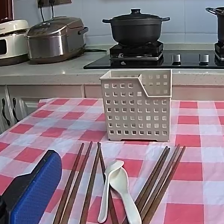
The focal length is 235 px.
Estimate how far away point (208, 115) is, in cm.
63.9
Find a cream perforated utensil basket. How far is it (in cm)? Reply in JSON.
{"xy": [137, 106], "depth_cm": 48.9}
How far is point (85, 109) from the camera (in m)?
0.730
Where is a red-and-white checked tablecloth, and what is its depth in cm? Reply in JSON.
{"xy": [220, 181], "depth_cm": 36.3}
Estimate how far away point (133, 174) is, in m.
0.400
